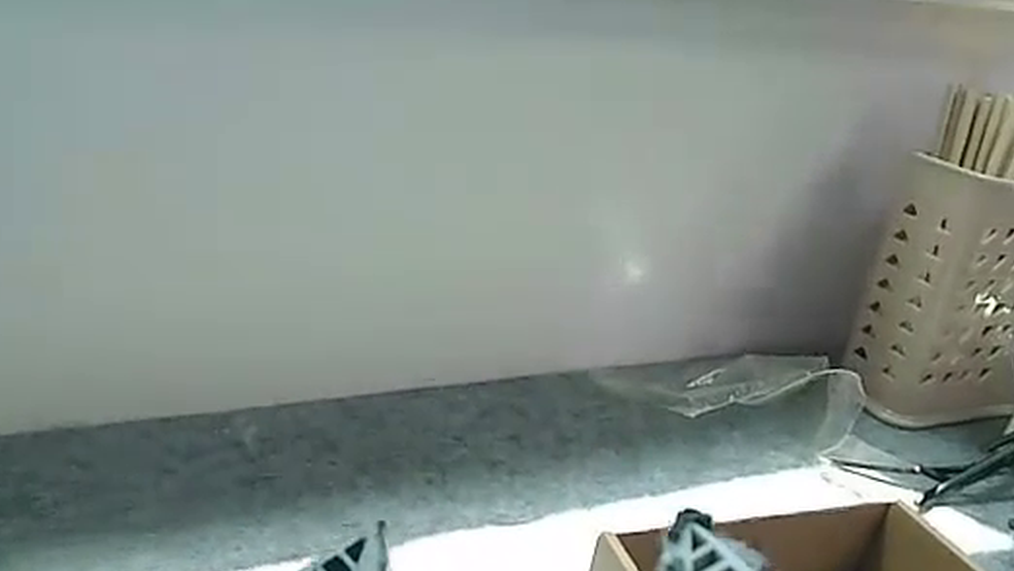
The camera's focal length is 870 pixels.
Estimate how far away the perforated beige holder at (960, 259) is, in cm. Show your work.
True size ≈ 15.6 cm
Opposite edges: (917, 426), (999, 179)
Apparent size = √((999 − 917)² + (426 − 179)²) = 260 px
Distance = focal length × true size ÷ apparent size = 870 × 15.6 ÷ 260 = 52.2 cm
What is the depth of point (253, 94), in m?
0.420
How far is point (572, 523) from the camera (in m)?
0.439
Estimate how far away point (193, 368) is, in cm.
47.7
